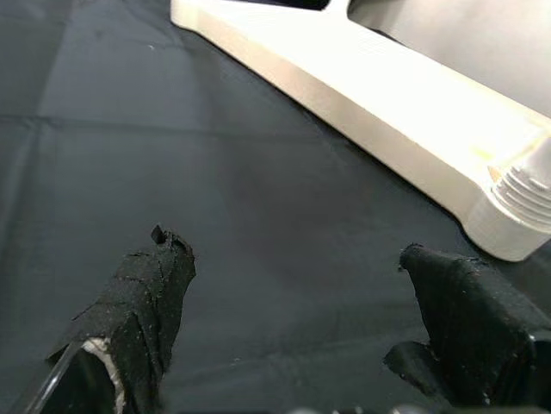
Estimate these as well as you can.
Find the real distance, not the image one, between the point at (383,149) and the corner socket at (517,229). Measure in inches.
=> 5.0 inches.
Can you tell how far the corner socket at (517,229) is from the camera, in inches?
=> 10.0 inches.
Quick one: depth of the point at (260,241), in inches?
=> 8.9 inches.
From the camera's viewpoint, is the point at (273,147) closer in than the point at (345,336)?
=> No.
Depth-wise, the point at (210,206) or the point at (496,282): which comes first?
=> The point at (496,282).
Checking: how far is the point at (307,246) from my camera right now, in inches?
=> 9.3 inches.
Quick check: how far is the point at (260,241) from the point at (273,147), in inches?
=> 4.6 inches.
